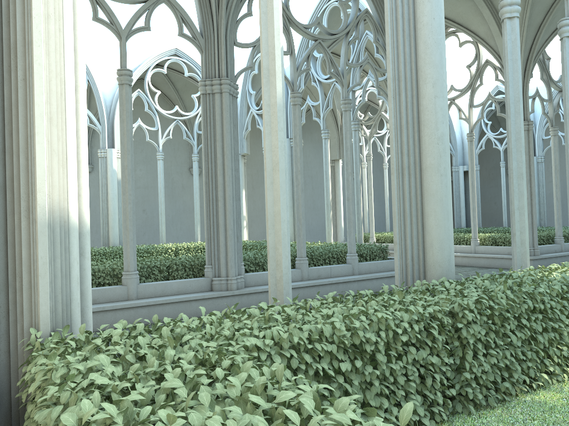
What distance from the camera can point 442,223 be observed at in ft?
15.1

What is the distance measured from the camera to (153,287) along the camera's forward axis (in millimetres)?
8032

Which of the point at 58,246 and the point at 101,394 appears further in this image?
the point at 58,246

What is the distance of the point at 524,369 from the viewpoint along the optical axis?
154 inches

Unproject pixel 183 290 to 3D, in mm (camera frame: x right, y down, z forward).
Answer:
(-1698, 1314, 8297)

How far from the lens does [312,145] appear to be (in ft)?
83.5

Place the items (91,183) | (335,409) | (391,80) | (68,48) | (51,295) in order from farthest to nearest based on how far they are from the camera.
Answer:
1. (91,183)
2. (391,80)
3. (68,48)
4. (51,295)
5. (335,409)

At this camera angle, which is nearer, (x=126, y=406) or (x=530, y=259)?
(x=126, y=406)

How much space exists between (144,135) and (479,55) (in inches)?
524

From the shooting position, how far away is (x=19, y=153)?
2.86 metres

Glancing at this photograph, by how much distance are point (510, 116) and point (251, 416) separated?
17.5 ft

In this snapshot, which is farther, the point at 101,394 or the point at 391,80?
the point at 391,80

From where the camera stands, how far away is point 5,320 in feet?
9.40

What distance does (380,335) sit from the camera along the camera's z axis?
122 inches

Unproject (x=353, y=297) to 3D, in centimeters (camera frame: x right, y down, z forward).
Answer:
(56, 68, 396)

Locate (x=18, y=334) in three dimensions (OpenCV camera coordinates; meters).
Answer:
(-1.52, 0.69, 2.82)

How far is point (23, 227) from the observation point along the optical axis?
2.81m

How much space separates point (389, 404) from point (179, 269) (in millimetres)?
6099

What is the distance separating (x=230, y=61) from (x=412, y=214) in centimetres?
552

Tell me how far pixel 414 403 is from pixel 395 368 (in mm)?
383

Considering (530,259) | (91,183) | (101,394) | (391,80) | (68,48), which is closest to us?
(101,394)

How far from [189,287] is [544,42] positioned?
467 inches

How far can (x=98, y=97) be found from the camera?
1582 centimetres
